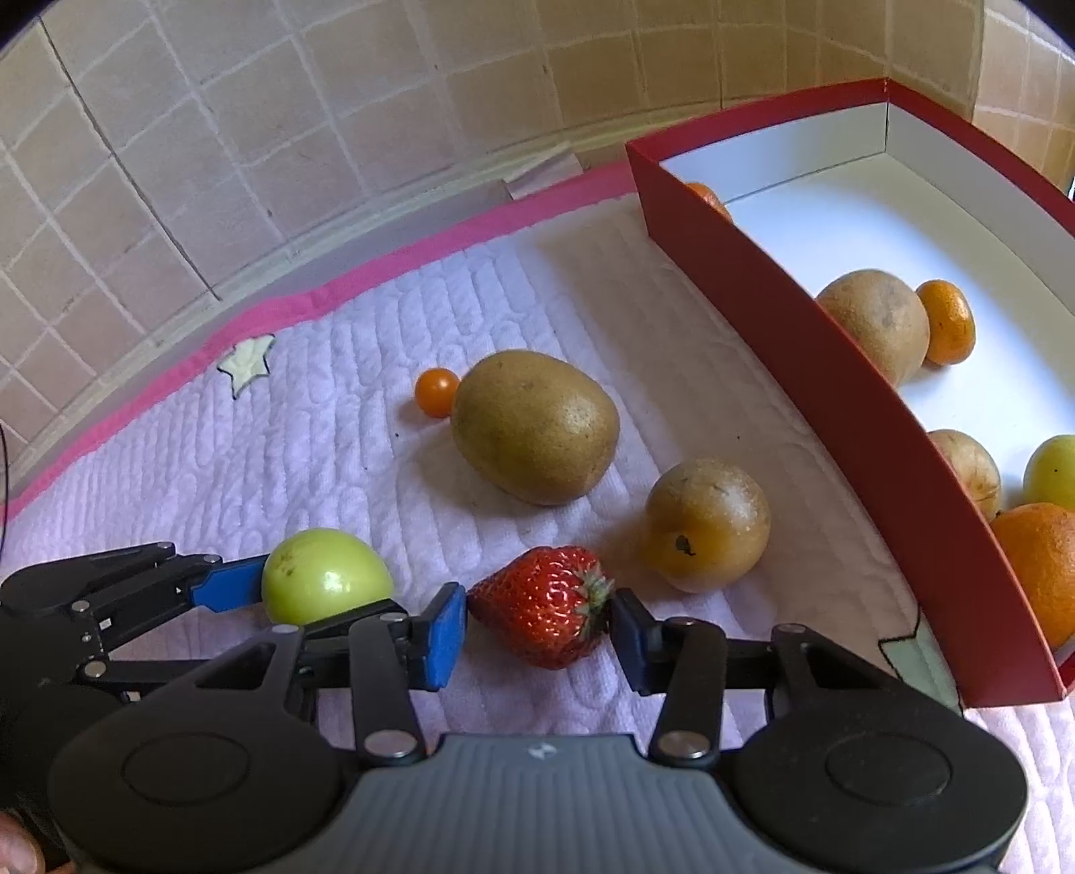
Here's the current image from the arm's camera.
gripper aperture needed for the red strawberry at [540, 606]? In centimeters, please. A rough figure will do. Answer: 3
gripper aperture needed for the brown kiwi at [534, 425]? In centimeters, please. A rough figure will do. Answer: 7
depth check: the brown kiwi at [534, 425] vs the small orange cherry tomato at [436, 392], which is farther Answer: small orange cherry tomato
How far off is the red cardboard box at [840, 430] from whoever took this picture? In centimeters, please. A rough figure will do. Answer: 17
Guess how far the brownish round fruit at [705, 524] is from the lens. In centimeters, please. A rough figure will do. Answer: 15
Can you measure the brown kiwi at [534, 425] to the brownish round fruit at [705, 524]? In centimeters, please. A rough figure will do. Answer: 7
